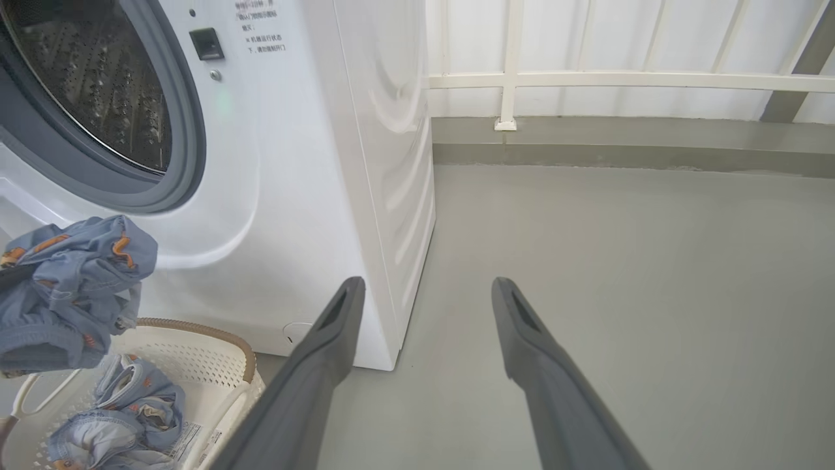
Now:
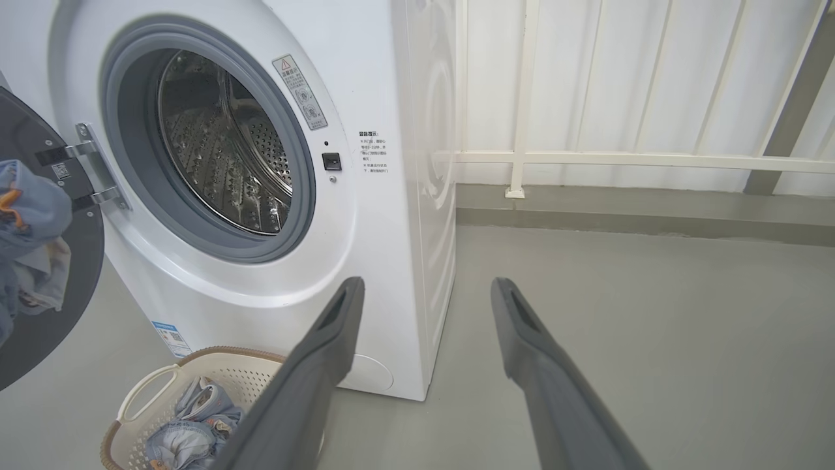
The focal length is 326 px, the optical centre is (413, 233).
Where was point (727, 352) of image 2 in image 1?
[747, 300]
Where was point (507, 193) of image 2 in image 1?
[497, 125]
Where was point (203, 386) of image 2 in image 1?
[125, 366]
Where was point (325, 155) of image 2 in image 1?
[195, 35]
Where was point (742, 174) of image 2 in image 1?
[760, 99]
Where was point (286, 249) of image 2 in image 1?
[185, 191]
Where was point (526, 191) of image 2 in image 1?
[519, 123]
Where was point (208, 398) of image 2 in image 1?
[130, 380]
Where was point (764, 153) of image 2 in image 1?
[793, 70]
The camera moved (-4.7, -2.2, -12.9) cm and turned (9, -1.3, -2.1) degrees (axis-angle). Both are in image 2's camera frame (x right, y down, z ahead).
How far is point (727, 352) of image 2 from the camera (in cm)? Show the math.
Match in image 1: (747, 300)
Lens distortion: too large to triangulate
Estimated depth ≈ 63.0 cm
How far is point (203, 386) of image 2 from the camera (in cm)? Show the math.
Match in image 1: (125, 366)
Lens distortion: too large to triangulate
Estimated depth ≈ 55.7 cm
